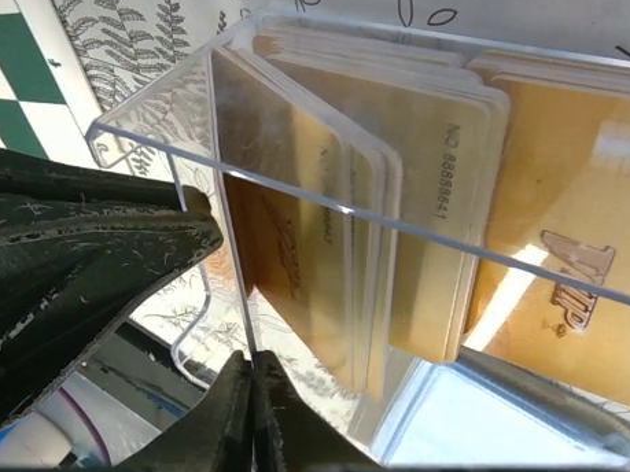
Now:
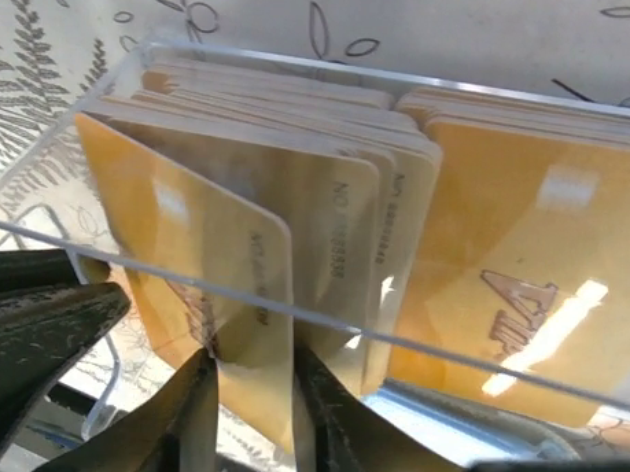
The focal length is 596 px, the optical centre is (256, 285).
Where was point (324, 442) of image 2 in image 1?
on the gripper
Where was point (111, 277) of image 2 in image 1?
[210, 213]
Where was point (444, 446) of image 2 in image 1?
[508, 428]
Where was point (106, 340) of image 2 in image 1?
[207, 301]
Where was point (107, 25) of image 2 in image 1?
out of view
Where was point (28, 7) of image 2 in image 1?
out of view
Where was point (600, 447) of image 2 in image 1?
out of view
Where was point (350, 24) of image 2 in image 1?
out of view
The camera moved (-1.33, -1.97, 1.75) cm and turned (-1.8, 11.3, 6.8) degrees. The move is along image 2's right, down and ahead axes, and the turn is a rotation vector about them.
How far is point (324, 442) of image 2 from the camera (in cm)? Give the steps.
In image 1: it moves with the camera, so can't triangulate
Depth by eye ≈ 9.2 cm
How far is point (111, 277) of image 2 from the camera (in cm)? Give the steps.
In image 1: (210, 213)
Lens distortion: small
With the camera's turn undone = (210, 213) rotated by (1.8, -11.3, -6.8) degrees = (78, 204)
Disparity in y = 204 - 277 = -73 px
Pixels from centre = 204 - 285 = -81 px
Depth = (focal length × move down - pixels from centre × move ahead) / disparity = (596 × (-1.97) - (-81) × 1.75) / (-73) = (-1174.12 - (-141.75)) / (-73) = -1032.37 / (-73) = 14.1 cm
